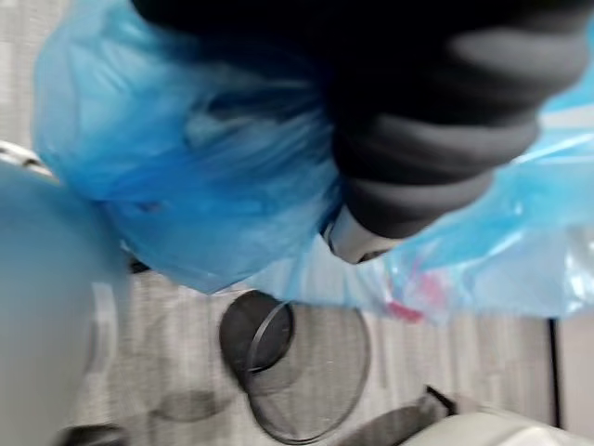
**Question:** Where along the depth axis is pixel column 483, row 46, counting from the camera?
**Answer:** 0.038 m

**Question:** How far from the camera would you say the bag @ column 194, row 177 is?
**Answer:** 0.094 m

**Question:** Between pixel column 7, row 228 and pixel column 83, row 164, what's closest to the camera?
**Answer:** Pixel column 83, row 164

